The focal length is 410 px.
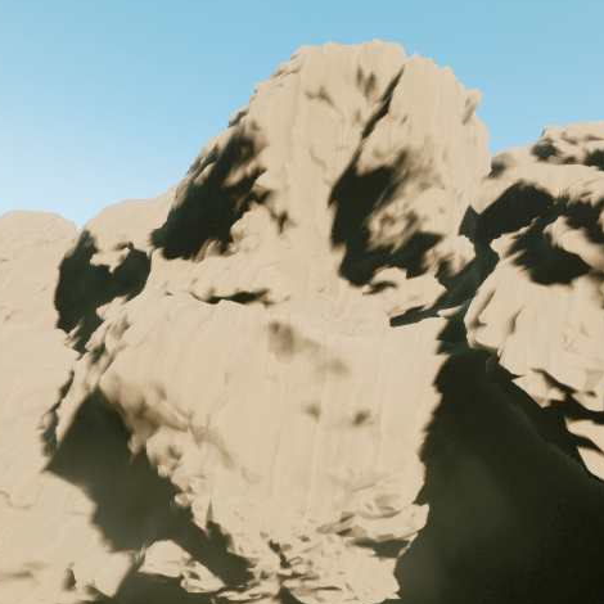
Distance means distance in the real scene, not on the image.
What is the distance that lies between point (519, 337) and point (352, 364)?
341 inches

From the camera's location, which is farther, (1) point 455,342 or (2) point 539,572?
(1) point 455,342

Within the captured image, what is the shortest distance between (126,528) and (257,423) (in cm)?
1093

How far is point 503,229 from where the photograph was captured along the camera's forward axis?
36.8 metres

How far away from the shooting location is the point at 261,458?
860 inches

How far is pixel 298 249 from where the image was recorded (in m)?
28.7

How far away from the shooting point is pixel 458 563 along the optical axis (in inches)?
725

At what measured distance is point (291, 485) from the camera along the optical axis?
71.9 ft

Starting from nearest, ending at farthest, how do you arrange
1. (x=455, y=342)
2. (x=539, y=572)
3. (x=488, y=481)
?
(x=539, y=572) → (x=488, y=481) → (x=455, y=342)

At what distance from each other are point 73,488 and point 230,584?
36.9 feet

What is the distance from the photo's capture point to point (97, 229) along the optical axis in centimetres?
4294

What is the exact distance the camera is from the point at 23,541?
77.5 feet

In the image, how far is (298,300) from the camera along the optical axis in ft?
90.9

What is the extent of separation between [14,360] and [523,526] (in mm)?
34614

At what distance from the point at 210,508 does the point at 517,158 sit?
141 ft

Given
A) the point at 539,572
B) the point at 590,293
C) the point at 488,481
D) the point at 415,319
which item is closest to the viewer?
the point at 539,572

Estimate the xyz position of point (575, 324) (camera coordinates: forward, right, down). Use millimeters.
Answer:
(20224, 13590, 1047)

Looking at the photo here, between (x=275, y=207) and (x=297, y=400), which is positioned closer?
(x=297, y=400)

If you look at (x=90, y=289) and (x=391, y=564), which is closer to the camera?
(x=391, y=564)

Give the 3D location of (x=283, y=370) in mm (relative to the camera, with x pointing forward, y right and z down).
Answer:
(22679, -989, 3654)

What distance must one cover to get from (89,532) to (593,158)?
4907 cm

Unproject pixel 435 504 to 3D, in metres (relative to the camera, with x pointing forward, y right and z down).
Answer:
(21.31, 6.77, 10.17)

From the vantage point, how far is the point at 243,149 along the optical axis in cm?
2721
